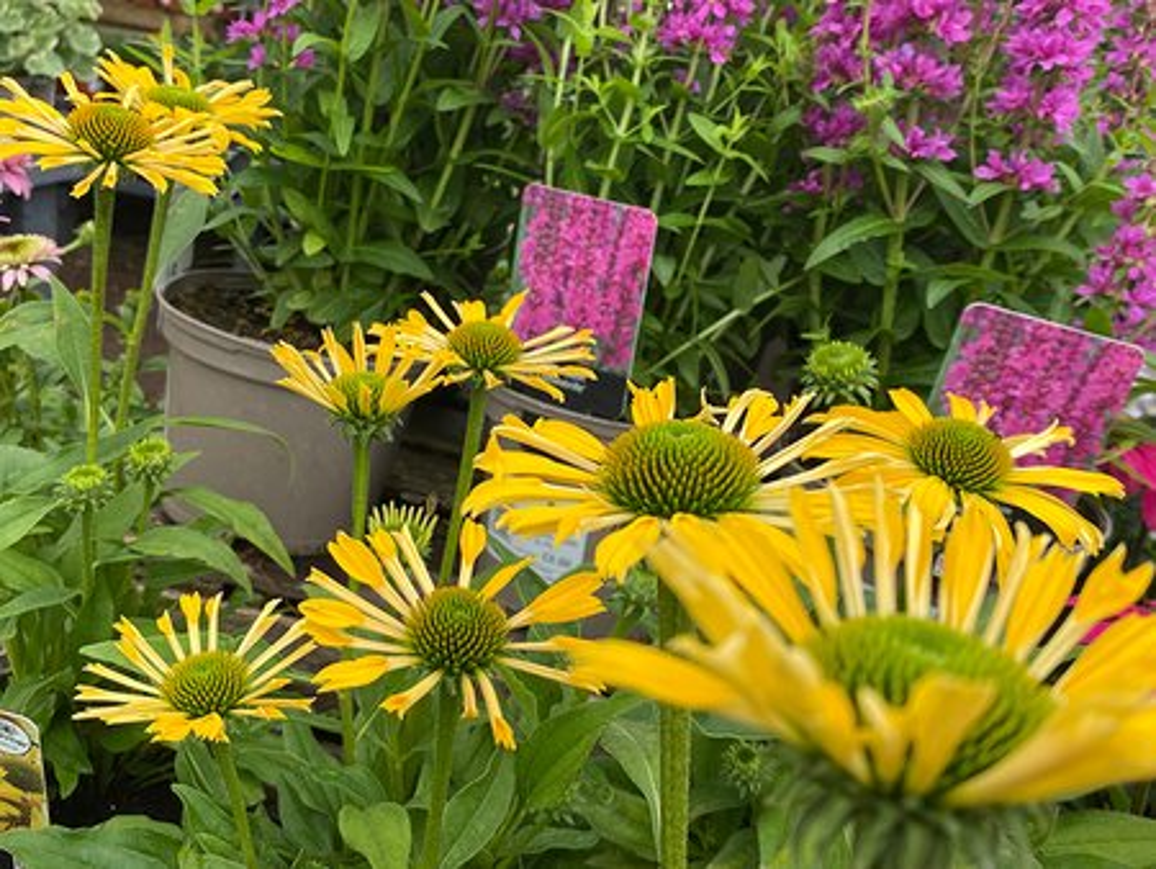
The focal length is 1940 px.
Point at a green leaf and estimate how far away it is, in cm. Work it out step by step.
Location: (638, 759)
Endpoints: (620, 718), (656, 847)
Size in the image = √((656 - 620)² + (847 - 718)²) = 134 px
Real size ≈ 3.7 cm
Distance from the camera = focal length × real size / size in the image = 1940 × 3.7 / 134 = 53.6 cm
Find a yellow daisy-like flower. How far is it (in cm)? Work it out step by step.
Location: (643, 471)
Endpoints: (466, 500), (841, 425)
Size in the image = √((841 - 466)² + (500 - 425)²) = 382 px
Real size ≈ 8.5 cm
Distance from the camera = focal length × real size / size in the image = 1940 × 8.5 / 382 = 43.2 cm
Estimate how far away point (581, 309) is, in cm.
75.7
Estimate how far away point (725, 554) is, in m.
0.344
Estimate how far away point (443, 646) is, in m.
0.458
